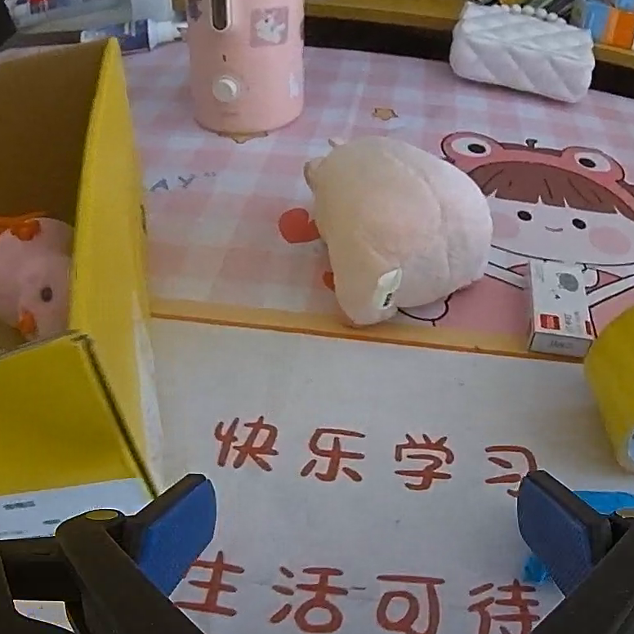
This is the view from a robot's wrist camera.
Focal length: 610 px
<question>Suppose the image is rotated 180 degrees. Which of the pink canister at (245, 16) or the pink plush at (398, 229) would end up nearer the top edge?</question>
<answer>the pink plush</answer>
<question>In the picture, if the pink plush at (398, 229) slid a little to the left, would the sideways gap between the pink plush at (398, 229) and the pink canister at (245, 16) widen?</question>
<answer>no</answer>
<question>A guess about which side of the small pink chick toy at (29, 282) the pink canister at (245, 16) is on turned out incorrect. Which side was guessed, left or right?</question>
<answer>left</answer>
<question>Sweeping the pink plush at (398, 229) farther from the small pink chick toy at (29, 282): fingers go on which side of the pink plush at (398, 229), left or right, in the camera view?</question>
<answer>left</answer>
